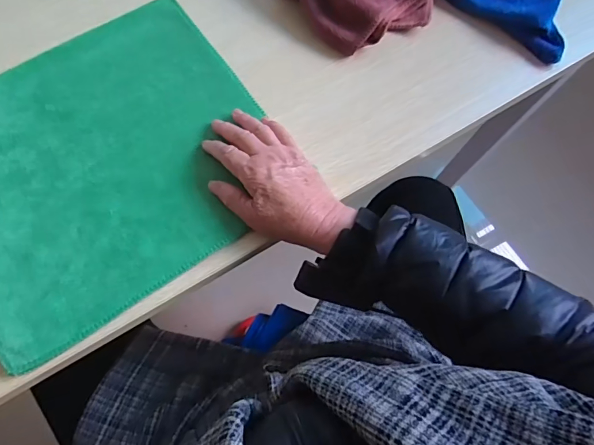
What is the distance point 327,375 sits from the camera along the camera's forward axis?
9.15 inches

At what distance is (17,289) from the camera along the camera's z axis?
364 mm

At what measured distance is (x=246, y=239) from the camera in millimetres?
397

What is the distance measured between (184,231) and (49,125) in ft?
0.66

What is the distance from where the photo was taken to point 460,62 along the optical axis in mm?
503

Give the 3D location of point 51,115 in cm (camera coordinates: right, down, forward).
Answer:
(-27.2, -11.8, 42.7)

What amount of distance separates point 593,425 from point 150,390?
1.419 ft

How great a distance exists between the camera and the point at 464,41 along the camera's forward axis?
20.29 inches

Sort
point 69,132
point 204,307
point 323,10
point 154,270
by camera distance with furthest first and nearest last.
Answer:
point 204,307
point 323,10
point 69,132
point 154,270

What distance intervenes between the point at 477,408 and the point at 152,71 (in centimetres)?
43.4

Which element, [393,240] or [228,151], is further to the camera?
[228,151]

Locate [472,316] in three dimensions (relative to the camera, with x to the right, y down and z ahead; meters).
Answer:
(0.128, 0.068, 0.326)

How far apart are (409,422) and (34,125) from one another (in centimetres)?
45.0

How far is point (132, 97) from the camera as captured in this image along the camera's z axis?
436 mm

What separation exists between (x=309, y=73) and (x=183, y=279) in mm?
274

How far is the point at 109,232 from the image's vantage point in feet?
1.27

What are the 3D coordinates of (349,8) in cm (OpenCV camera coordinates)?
(6.0, -24.9, 46.6)

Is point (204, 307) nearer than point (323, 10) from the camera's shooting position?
No

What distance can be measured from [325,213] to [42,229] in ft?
0.89

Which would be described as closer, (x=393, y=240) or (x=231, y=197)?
(x=393, y=240)

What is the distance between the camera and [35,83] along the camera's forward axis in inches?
17.32

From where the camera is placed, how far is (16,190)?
1.302ft

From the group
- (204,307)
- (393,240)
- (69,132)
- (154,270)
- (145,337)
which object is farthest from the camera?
(204,307)
